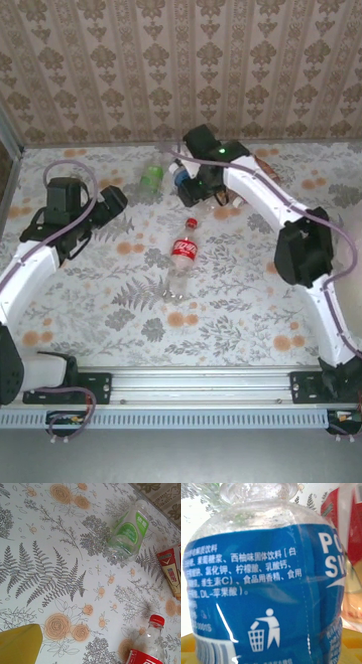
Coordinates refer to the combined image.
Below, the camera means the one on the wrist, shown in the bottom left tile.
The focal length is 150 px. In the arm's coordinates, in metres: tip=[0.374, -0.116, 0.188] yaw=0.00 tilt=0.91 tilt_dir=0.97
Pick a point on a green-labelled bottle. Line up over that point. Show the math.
Green-labelled bottle: at (129, 533)
Where the gripper would land: (50, 621)
Offset right in the image ≈ 0.114 m
Offset up in the image ≈ 0.157 m
Image right, in the arm's axes = (cos(yaw), sin(yaw)) = (cos(0.00), sin(0.00)) = (1.000, 0.000)
Image up, in the arm's axes = (-sin(yaw), cos(yaw)) = (0.000, 1.000)
Move = offset right × image right + offset up × image up = 0.114 × (1.000, 0.000) + 0.157 × (0.000, 1.000) = (0.114, 0.157) m
Goal = tip + move = (0.374, -0.116) + (0.114, 0.157) = (0.488, 0.041) m
Distance to move = √(0.114² + 0.157²) = 0.194 m
Already lined up (within 0.02 m)? 0.194 ≥ 0.02, so no
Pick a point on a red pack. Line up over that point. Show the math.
Red pack: at (173, 571)
Where the gripper would land: (50, 621)
Offset right in the image ≈ 0.268 m
Offset up in the image ≈ 0.110 m
Image right, in the arm's axes = (cos(yaw), sin(yaw)) = (cos(0.00), sin(0.00)) = (1.000, 0.000)
Image up, in the arm's axes = (-sin(yaw), cos(yaw)) = (0.000, 1.000)
Move = offset right × image right + offset up × image up = 0.268 × (1.000, 0.000) + 0.110 × (0.000, 1.000) = (0.268, 0.110) m
Goal = tip + move = (0.374, -0.116) + (0.268, 0.110) = (0.642, -0.006) m
Distance to move = √(0.268² + 0.110²) = 0.290 m
Already lined up (within 0.02 m)? 0.290 ≥ 0.02, so no
